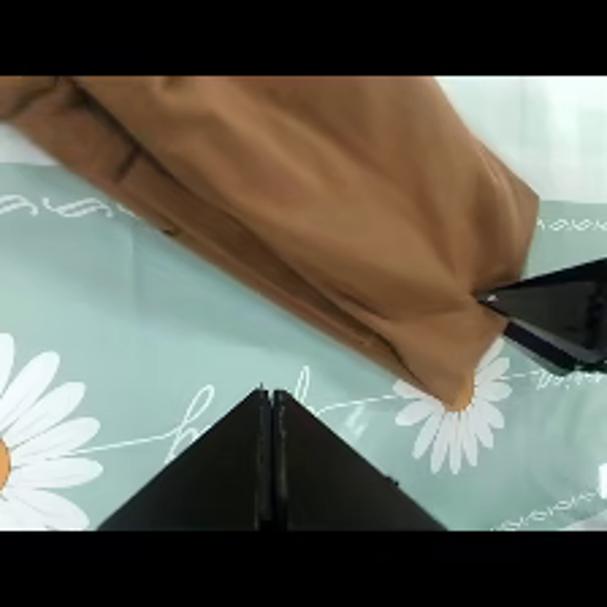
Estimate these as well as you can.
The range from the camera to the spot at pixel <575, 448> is 20.9 inches.
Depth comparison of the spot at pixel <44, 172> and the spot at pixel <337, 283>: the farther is the spot at pixel <337, 283>.
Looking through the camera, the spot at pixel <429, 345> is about 16.2 inches away.
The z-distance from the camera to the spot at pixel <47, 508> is 11.6 inches.
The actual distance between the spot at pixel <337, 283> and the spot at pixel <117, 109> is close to 6.0 inches.
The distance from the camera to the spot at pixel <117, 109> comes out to 12.0 inches.
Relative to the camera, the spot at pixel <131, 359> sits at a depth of 12.5 inches.
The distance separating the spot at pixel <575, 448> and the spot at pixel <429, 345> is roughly 8.3 inches.
